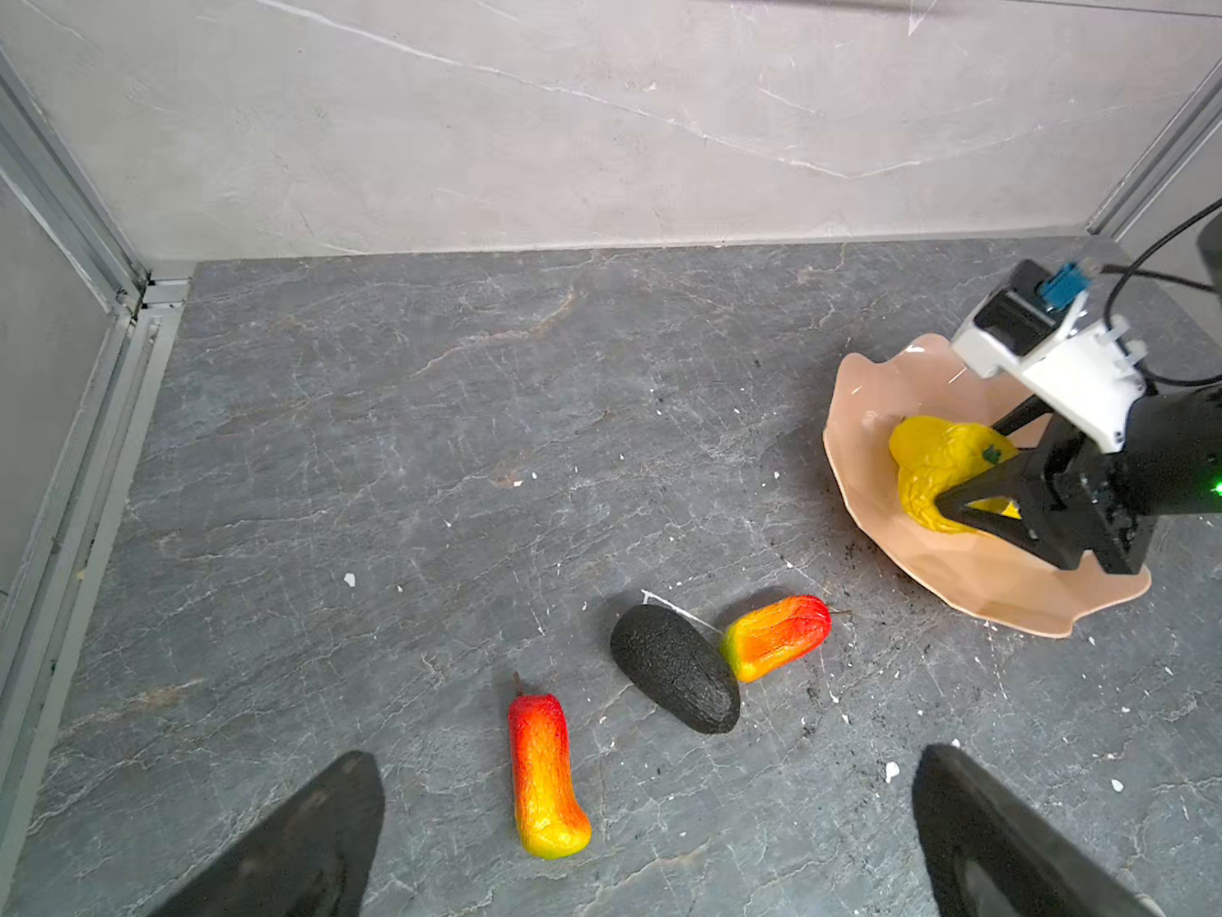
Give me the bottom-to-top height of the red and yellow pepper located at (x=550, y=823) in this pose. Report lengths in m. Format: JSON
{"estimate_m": 0.035}
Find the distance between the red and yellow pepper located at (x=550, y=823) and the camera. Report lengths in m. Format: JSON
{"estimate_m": 0.294}
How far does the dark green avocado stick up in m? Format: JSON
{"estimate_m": 0.040}
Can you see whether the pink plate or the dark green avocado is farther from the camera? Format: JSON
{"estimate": "pink plate"}
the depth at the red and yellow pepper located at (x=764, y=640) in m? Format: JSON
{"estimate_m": 0.361}
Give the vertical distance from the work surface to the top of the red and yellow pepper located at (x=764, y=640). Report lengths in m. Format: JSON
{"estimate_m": 0.033}
